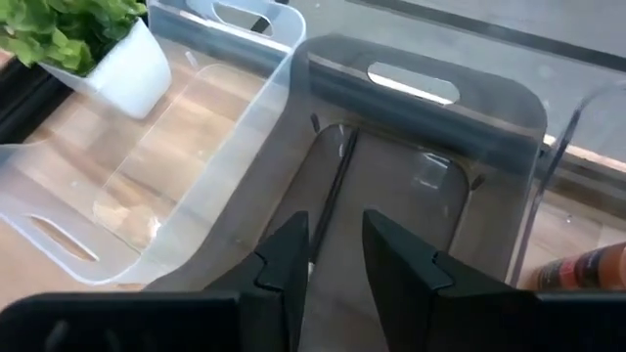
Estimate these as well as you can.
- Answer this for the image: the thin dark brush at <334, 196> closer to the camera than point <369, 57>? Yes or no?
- no
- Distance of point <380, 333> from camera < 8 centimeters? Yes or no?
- no
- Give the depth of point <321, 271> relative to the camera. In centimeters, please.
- around 21.9 centimeters
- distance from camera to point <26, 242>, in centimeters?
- around 26.4 centimeters
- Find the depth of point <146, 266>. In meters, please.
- around 0.156 meters
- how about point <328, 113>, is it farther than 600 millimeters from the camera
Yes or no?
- no
